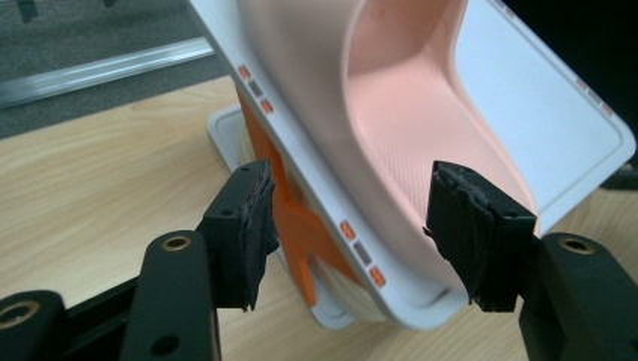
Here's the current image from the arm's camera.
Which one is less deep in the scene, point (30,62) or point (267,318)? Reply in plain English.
In this photo, of point (30,62) and point (267,318), the one closer to the camera is point (267,318).
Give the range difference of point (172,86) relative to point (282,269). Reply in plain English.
The difference in camera distance, point (172,86) minus point (282,269), is 31.5 inches.
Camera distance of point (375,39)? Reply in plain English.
The range from the camera to point (375,39) is 7.5 inches.
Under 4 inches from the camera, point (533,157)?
nope
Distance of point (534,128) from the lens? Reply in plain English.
Point (534,128) lies at roughly 8.9 inches from the camera.
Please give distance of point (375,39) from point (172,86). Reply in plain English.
A string stretched from point (375,39) to point (172,86) would measure 43.3 inches.
